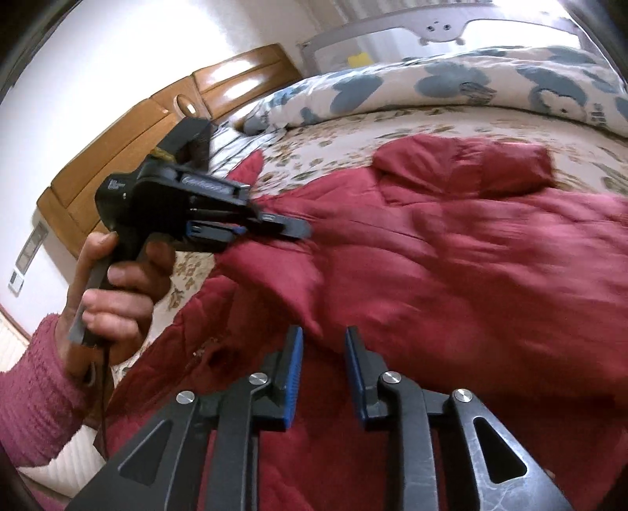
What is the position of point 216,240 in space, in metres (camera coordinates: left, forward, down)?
(0.077, 0.169, -0.022)

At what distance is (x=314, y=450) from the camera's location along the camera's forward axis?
0.114 metres

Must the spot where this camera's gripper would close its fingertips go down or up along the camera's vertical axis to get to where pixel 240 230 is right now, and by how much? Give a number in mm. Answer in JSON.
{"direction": "up", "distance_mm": 68}

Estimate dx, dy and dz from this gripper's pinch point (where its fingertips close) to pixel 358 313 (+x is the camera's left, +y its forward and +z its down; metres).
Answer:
(-0.023, 0.013, -0.010)

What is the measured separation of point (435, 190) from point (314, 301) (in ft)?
0.597

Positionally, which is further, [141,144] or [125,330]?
[141,144]

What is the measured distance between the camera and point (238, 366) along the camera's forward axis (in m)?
0.176

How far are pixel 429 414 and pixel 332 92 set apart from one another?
35.64 inches

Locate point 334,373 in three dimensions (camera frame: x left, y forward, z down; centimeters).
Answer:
(-1.0, 14.6, 6.7)

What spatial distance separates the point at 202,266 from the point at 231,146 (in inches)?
28.12

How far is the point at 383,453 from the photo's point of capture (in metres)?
0.100

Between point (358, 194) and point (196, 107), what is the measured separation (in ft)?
3.736

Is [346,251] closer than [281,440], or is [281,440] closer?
[281,440]

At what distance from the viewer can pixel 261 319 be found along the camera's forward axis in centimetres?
19.7

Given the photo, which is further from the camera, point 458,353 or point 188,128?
point 188,128

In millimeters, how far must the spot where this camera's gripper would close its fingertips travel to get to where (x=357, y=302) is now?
33

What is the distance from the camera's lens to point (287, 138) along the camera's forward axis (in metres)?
0.786

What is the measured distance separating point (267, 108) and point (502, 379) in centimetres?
115.2

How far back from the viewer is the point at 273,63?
1098 mm

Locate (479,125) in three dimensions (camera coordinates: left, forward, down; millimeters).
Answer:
(-344, 362, -308)

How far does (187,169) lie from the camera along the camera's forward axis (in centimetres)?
14.1

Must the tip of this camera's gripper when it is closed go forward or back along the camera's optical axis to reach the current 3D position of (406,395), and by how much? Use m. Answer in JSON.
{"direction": "back", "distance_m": 0.063}

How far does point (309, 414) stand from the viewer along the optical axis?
0.133 m

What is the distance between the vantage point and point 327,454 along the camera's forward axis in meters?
0.109

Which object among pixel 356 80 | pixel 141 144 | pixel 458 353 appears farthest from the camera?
pixel 141 144

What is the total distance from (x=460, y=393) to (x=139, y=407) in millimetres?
283

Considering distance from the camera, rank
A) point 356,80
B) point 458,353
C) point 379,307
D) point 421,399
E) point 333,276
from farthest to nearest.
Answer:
point 356,80 > point 333,276 > point 379,307 > point 458,353 > point 421,399
